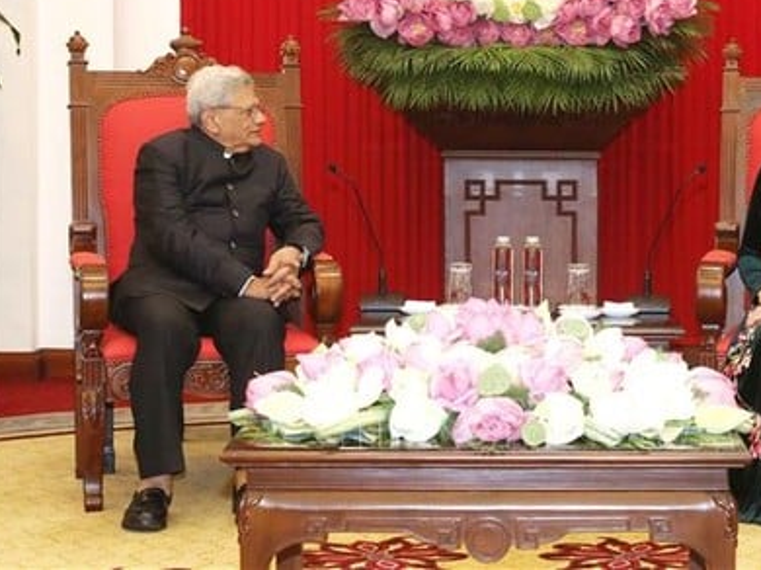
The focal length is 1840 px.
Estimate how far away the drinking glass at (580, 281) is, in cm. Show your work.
Endpoints: (580, 262), (580, 305)
Actual size ≈ 11.8 cm
Size in the image = 305 - 262 = 43 px
Distance = focal length * actual size / size in the image = 1840 * 11.8 / 43 = 504.9 cm
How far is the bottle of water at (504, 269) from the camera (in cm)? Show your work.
Endpoints: (503, 235), (503, 303)
Actual size ≈ 20.2 cm
Size in the image = 303 - 235 = 68 px
Distance = focal length * actual size / size in the image = 1840 * 20.2 / 68 = 546.6 cm
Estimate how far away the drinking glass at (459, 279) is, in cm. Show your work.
Endpoints: (459, 261), (459, 302)
Actual size ≈ 11.5 cm
Size in the image = 302 - 261 = 41 px
Distance = focal length * actual size / size in the image = 1840 * 11.5 / 41 = 516.1 cm
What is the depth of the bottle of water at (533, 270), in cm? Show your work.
Endpoints: (532, 235), (532, 306)
Actual size ≈ 21.2 cm
Size in the image = 306 - 235 = 71 px
Distance = focal length * actual size / size in the image = 1840 * 21.2 / 71 = 549.4 cm
